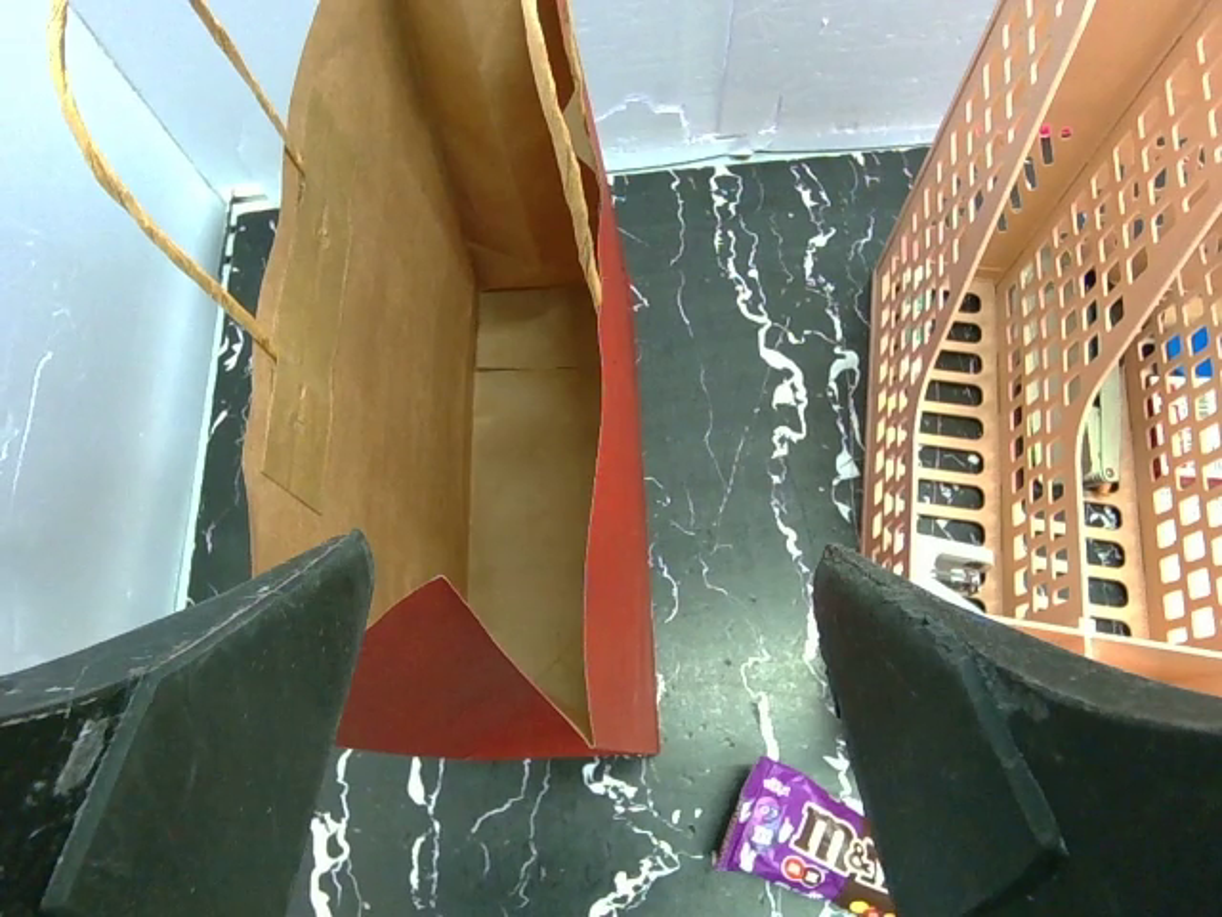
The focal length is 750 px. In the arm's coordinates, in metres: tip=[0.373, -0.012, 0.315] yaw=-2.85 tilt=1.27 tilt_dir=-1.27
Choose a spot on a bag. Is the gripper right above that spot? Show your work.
Bag: at (443, 409)
Where the gripper would land: (613, 704)
Error right in the image: about -0.092 m
Error up in the image: about 0.149 m
Image right, in the arm's axes = (cos(yaw), sin(yaw)) = (cos(-2.85), sin(-2.85)) = (-0.958, -0.287)
Image up, in the arm's axes = (-sin(yaw), cos(yaw)) = (0.287, -0.958)
Move = error right * image right + error up * image up = -0.092 * (-0.958, -0.287) + 0.149 * (0.287, -0.958) = (0.131, -0.116) m
Target = tip + move = (0.373, -0.012) + (0.131, -0.116) = (0.504, -0.128) m
Length of the move = sqrt(0.131^2 + (-0.116)^2) = 0.175 m
Lined up (within 0.02 m)? 0.175 >= 0.02, so no
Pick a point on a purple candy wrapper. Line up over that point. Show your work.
Purple candy wrapper: at (791, 835)
Where the gripper would land: (613, 704)
Error right in the image: about 0.090 m
Error up in the image: about -0.067 m
Image right, in the arm's axes = (cos(yaw), sin(yaw)) = (cos(-2.85), sin(-2.85)) = (-0.958, -0.287)
Image up, in the arm's axes = (-sin(yaw), cos(yaw)) = (0.287, -0.958)
Move = error right * image right + error up * image up = 0.090 * (-0.958, -0.287) + (-0.067) * (0.287, -0.958) = (-0.105, 0.038) m
Target = tip + move = (0.373, -0.012) + (-0.105, 0.038) = (0.268, 0.026) m
Length of the move = sqrt((-0.105)^2 + 0.038^2) = 0.112 m
Lined up already (within 0.02 m)? 0.112 >= 0.02, so no
